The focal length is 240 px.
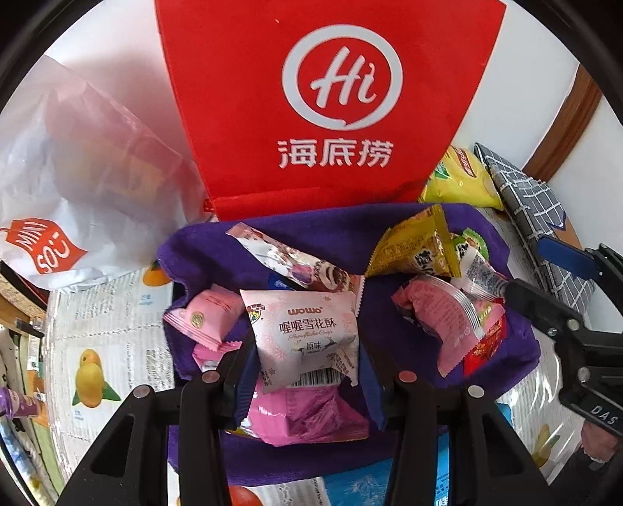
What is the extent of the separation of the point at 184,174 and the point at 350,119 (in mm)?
166

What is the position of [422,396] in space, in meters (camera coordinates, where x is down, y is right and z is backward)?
(0.041, 0.037, -0.063)

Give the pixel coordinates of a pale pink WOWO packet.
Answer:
[300,327]

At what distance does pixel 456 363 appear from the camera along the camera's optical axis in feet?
0.454

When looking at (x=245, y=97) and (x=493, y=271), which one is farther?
(x=493, y=271)

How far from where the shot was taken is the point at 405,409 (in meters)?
0.062

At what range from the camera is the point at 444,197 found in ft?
0.824

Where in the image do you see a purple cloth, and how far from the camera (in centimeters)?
(311, 222), 21.4 centimeters

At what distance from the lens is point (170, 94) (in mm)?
165

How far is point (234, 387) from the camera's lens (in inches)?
2.75

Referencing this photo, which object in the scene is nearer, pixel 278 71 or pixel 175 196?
pixel 278 71

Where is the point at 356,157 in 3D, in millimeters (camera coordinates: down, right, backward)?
(-94, 42, -181)

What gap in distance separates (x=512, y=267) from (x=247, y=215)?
1.118 feet

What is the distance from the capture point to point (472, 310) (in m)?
0.146

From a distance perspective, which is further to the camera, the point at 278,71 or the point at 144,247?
the point at 144,247

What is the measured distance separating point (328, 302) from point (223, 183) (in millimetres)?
139

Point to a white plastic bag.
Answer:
[78,175]

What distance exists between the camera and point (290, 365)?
98 millimetres

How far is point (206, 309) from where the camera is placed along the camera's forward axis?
15.1cm

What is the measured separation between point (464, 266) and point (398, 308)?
3.02 inches
